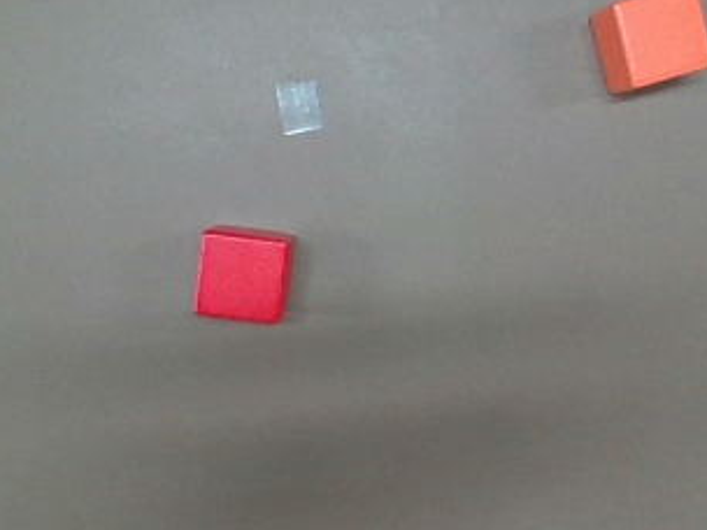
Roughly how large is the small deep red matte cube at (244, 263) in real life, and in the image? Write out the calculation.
Physical size ≈ 5.1 cm
Edge pixels: (237, 320), (249, 230)
Size in the image = √((249 − 237)² + (320 − 230)²) = 91 px
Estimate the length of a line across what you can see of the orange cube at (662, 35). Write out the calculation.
Physical size ≈ 6.2 cm
Edge pixels: (598, 52), (705, 24)
Size in the image = √((705 − 598)² + (52 − 24)²) = 111 px
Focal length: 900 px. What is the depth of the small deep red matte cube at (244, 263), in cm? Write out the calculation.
Depth = focal length × physical size ÷ size in the image = 900 × 5.1 ÷ 91 = 50.4 cm
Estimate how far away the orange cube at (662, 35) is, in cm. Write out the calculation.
Depth = focal length × physical size ÷ size in the image = 900 × 6.2 ÷ 111 = 50.3 cm
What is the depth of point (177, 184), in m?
0.549
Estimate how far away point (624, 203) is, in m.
0.564
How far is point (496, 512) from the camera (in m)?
0.581
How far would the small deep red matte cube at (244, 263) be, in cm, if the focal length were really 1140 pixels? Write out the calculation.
Depth = focal length × physical size ÷ size in the image = 1140 × 5.1 ÷ 91 = 63.9 cm
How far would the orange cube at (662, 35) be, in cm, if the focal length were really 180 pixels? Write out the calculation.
Depth = focal length × physical size ÷ size in the image = 180 × 6.2 ÷ 111 = 10.1 cm
